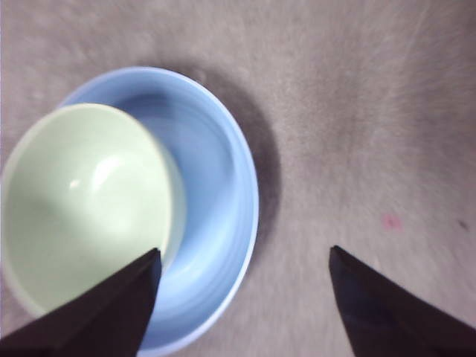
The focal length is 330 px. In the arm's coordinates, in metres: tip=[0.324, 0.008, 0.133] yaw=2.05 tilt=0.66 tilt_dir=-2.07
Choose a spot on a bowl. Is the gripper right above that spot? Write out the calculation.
Bowl: pixel (82, 201)
Where the gripper would land: (309, 247)
Error right in the image ≈ -0.179 m
Error up in the image ≈ 0.033 m
Image right, in the arm's axes = (cos(yaw), sin(yaw)) = (cos(2.05), sin(2.05)) = (-0.461, 0.887)
Image up, in the arm's axes = (-sin(yaw), cos(yaw)) = (-0.887, -0.461)
Move = error right × image right + error up × image up = -0.179 × (-0.461, 0.887) + 0.033 × (-0.887, -0.461) = (0.053, -0.174) m
Goal = tip + move = (0.324, 0.008) + (0.053, -0.174) = (0.377, -0.166) m
Distance to move = √(0.053² + (-0.174)²) = 0.182 m
Lined up (within 0.02 m)? 0.182 ≥ 0.02, so no
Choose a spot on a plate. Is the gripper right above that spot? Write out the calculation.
Plate: pixel (216, 187)
Where the gripper would land: (309, 247)
Error right in the image ≈ -0.063 m
Error up in the image ≈ 0.041 m
Image right, in the arm's axes = (cos(yaw), sin(yaw)) = (cos(2.05), sin(2.05)) = (-0.461, 0.887)
Image up, in the arm's axes = (-sin(yaw), cos(yaw)) = (-0.887, -0.461)
Move = error right × image right + error up × image up = -0.063 × (-0.461, 0.887) + 0.041 × (-0.887, -0.461) = (-0.007, -0.075) m
Goal = tip + move = (0.324, 0.008) + (-0.007, -0.075) = (0.317, -0.067) m
Distance to move = √((-0.007)² + (-0.075)²) = 0.075 m
Lined up (within 0.02 m)? 0.075 ≥ 0.02, so no
